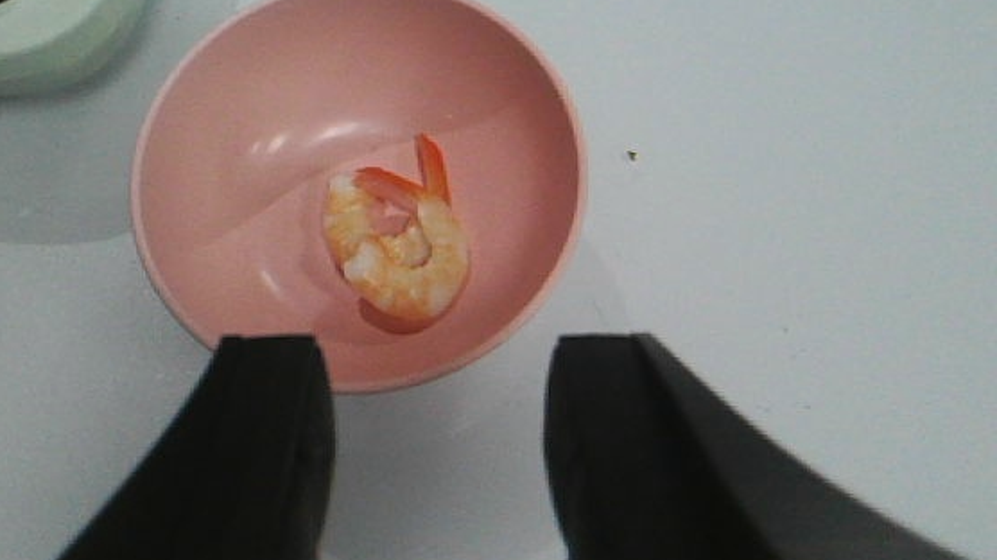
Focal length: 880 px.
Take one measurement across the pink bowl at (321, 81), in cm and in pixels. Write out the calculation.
Actual size ~ 13.4 cm
Edges: (151, 109), (569, 250)
Apparent size = sqrt((569 - 151)**2 + (250 - 109)**2) = 441 px
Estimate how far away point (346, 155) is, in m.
0.320
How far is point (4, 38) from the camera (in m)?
0.287
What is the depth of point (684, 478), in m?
0.082
